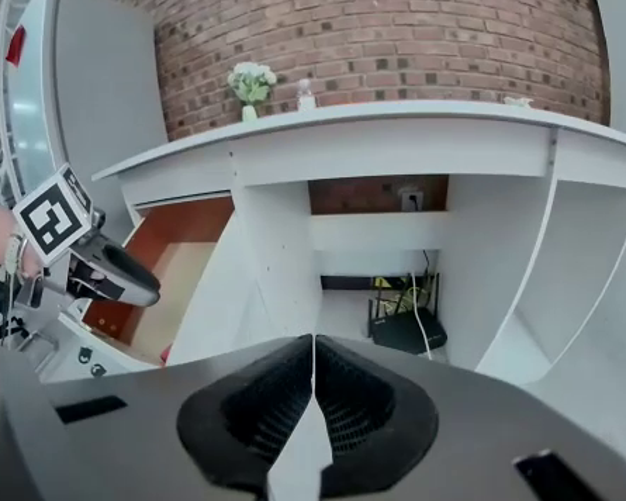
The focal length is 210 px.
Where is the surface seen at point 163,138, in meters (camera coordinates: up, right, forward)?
(0.503, -0.691, 0.789)

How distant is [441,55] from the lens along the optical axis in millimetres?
513

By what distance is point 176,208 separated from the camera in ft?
1.321

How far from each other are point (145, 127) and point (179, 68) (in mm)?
334

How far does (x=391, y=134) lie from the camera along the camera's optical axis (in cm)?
25.0

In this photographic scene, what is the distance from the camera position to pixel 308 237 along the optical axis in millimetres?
770

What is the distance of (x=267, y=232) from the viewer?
44.4cm

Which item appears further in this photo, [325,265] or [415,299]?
[325,265]

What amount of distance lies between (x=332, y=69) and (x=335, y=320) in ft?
3.255

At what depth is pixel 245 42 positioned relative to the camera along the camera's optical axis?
0.610 m

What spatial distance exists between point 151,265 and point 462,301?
2.830ft

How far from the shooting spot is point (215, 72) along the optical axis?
2.255ft

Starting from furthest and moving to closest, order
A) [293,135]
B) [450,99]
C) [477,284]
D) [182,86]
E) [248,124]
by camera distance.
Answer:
[182,86], [450,99], [477,284], [293,135], [248,124]

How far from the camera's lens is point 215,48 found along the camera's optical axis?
2.071ft

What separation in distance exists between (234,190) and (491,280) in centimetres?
57.9

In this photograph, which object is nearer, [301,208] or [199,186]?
[199,186]

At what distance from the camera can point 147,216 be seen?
0.433 m

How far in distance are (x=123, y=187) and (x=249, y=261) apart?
35.0 centimetres

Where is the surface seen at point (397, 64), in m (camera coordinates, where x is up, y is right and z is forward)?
(0.660, 0.301, 0.569)

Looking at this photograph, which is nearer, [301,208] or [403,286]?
[301,208]

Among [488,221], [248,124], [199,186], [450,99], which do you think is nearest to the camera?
[248,124]

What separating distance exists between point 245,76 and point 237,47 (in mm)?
231

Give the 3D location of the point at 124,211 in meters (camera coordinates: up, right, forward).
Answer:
(0.132, -0.701, 0.634)
